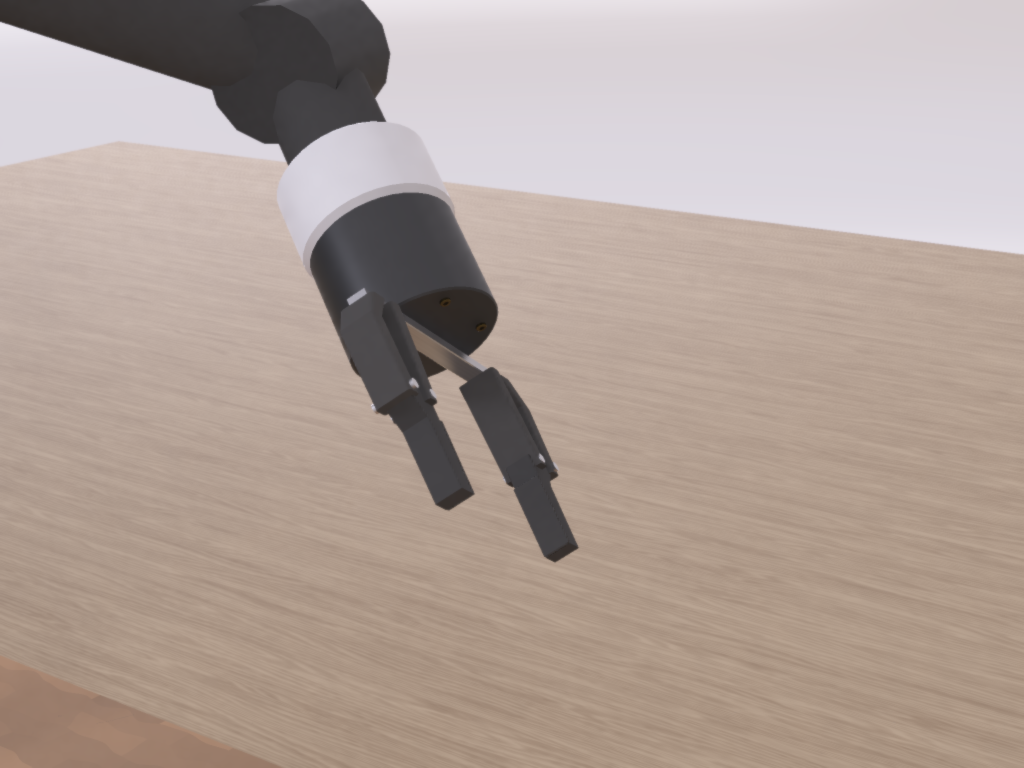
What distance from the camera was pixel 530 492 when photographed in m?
0.793

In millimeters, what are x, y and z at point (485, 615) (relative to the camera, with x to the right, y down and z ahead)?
(-44, 382, 2953)

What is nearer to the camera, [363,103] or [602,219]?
[363,103]

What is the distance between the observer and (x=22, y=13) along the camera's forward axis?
0.800 m

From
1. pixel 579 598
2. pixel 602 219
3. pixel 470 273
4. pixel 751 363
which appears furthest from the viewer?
pixel 602 219

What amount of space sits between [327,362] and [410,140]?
3528mm

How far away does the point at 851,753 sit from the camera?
98.14 inches

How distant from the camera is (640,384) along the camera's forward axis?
4075 millimetres

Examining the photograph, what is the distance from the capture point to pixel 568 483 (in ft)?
11.500

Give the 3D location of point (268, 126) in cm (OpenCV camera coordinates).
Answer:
(-11.5, -12.1, 84.2)

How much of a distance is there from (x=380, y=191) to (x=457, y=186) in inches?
215.39

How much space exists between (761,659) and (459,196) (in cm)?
350.5

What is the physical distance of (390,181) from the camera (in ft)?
2.579

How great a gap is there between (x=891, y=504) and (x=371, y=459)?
1.051 meters

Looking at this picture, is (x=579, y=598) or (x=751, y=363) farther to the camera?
(x=751, y=363)

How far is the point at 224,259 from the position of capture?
5.331 m

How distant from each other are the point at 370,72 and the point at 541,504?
0.765ft

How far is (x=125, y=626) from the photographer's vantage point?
9.707 ft

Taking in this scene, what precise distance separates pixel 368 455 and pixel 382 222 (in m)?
2.934

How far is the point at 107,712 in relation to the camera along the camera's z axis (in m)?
1.235

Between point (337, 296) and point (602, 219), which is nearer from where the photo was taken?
point (337, 296)

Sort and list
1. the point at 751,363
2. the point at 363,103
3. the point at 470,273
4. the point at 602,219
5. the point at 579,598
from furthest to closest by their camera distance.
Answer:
1. the point at 602,219
2. the point at 751,363
3. the point at 579,598
4. the point at 363,103
5. the point at 470,273

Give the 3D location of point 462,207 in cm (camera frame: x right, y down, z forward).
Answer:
(-16.3, -58.2, 589.9)
